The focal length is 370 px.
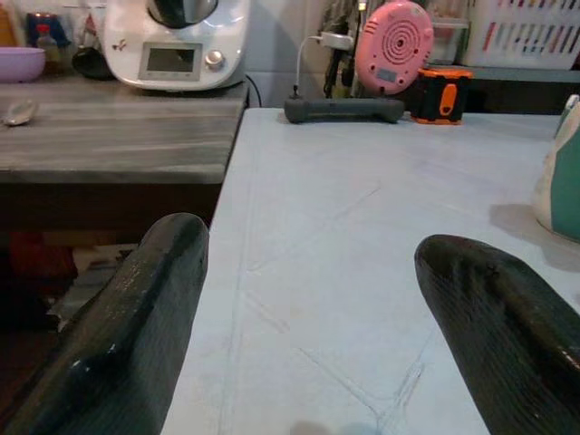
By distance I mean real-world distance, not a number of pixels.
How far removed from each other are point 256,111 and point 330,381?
577 millimetres

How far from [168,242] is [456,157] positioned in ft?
1.549

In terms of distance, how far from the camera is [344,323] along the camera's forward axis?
0.673 feet

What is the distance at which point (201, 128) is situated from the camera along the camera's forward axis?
1.781 feet

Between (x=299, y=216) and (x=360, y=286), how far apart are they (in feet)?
0.331

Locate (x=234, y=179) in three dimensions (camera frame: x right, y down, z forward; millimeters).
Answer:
(-63, -36, 385)

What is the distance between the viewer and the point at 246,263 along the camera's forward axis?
25.2cm

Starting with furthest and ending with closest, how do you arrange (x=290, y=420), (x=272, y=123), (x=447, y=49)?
1. (x=447, y=49)
2. (x=272, y=123)
3. (x=290, y=420)

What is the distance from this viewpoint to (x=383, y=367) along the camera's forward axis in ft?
0.589

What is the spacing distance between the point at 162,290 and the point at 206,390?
116mm

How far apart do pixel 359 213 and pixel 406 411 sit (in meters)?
0.190

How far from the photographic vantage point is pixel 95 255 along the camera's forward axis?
0.963 m

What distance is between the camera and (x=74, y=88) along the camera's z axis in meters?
0.790

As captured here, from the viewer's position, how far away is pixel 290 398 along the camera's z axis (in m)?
0.162

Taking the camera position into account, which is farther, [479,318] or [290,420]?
[290,420]

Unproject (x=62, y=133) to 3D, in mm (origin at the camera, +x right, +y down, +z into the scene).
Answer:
(-314, -109, 494)

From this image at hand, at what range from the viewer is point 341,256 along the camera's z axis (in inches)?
10.43

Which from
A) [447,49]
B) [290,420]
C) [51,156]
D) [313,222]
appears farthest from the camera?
[447,49]

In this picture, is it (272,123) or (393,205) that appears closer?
(393,205)

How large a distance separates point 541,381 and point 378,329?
0.481ft

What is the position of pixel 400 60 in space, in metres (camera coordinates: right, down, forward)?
(0.187, -0.273, 0.651)

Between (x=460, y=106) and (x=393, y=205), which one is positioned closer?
(x=393, y=205)

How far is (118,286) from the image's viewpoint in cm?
6.5
